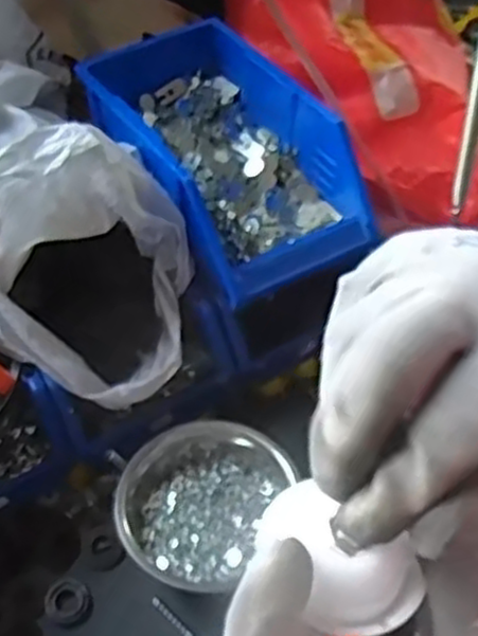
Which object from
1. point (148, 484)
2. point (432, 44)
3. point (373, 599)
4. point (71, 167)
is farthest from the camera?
point (432, 44)

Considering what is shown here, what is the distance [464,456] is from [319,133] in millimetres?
717

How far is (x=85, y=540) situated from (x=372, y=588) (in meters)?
0.648

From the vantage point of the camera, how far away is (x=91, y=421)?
0.800 metres

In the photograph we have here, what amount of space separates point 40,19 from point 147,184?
32.3cm

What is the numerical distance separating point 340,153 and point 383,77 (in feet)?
0.614

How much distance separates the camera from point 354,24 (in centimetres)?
101.8

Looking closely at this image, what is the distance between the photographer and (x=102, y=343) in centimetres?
82.2

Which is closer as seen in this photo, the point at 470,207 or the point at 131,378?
the point at 131,378

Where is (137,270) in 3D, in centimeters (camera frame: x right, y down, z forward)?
(-11.7, -5.4, 87.0)

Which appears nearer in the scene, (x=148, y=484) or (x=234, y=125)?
(x=148, y=484)

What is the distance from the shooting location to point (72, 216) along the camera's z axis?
760 millimetres

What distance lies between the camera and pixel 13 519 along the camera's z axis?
79.2cm

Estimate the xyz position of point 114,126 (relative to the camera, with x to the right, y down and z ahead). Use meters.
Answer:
(-0.138, -0.213, 0.848)

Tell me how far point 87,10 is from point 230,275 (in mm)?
463

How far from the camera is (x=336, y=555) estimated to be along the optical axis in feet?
0.709

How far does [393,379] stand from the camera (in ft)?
0.658

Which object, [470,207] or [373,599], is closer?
[373,599]

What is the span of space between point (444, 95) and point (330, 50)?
0.158m

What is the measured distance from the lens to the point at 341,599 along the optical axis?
21.4cm

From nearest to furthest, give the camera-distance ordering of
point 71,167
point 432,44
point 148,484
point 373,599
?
point 373,599
point 71,167
point 148,484
point 432,44

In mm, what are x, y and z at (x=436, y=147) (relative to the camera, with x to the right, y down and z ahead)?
(241, -209, 965)

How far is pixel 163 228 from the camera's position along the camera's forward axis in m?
0.787
